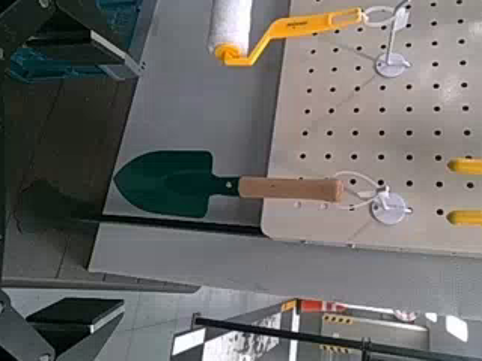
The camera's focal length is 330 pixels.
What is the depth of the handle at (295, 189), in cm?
28.2
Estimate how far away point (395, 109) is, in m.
0.367
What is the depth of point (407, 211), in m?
0.328
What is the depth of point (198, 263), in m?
0.407
